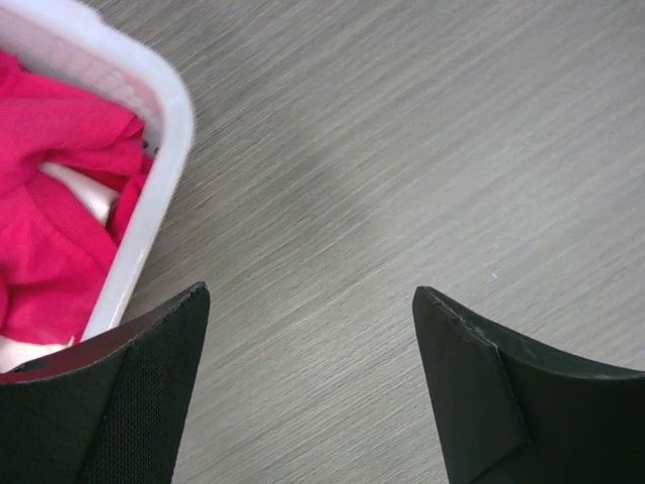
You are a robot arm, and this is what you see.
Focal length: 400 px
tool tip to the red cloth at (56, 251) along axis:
2.5 inches
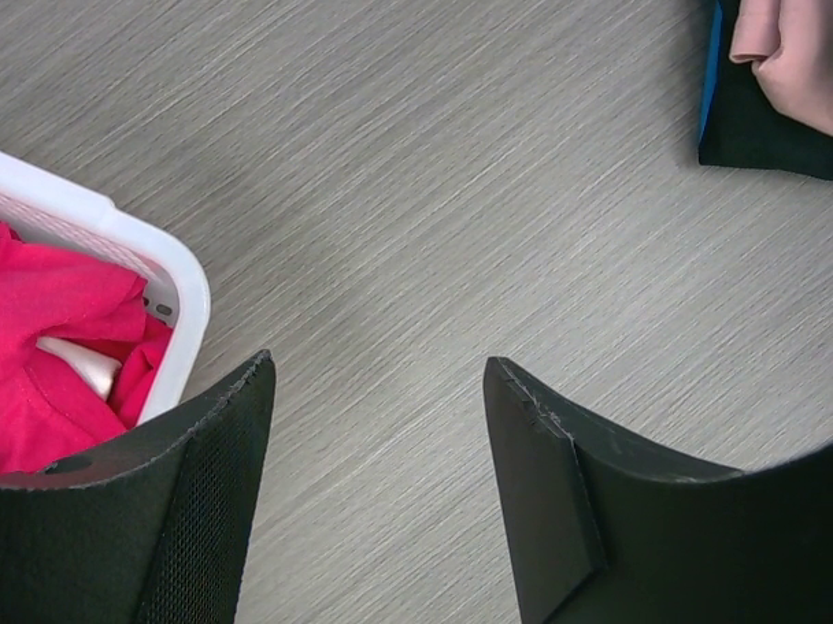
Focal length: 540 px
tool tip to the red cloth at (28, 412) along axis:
1.9 inches
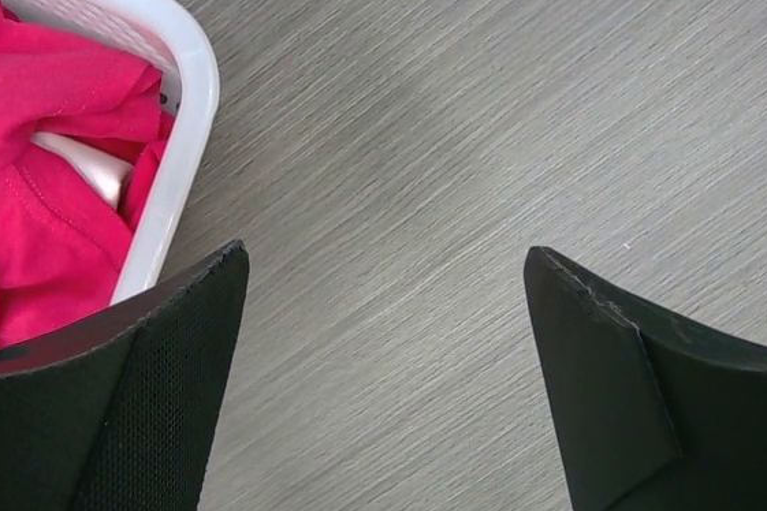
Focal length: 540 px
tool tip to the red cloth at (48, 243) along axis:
2.2 inches
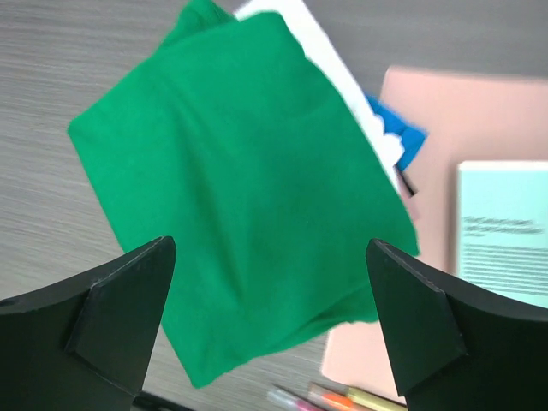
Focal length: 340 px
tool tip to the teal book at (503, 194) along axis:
3.8 inches
